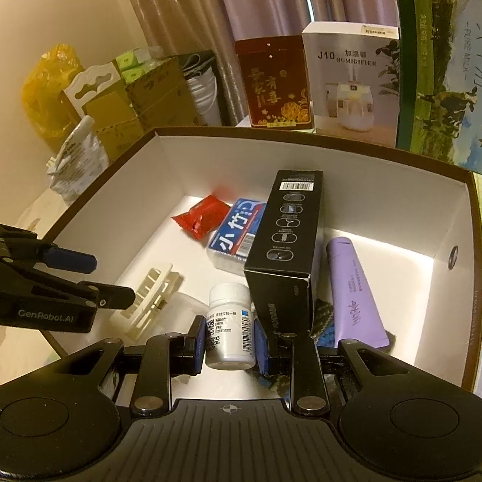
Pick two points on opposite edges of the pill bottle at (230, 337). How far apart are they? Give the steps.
True size ~ 4.5 cm
Endpoints: (230, 282), (230, 370)
Size in the image = 370 - 282 = 88 px
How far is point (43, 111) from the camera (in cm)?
96.8
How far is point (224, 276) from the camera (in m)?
0.30
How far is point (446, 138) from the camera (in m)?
0.28
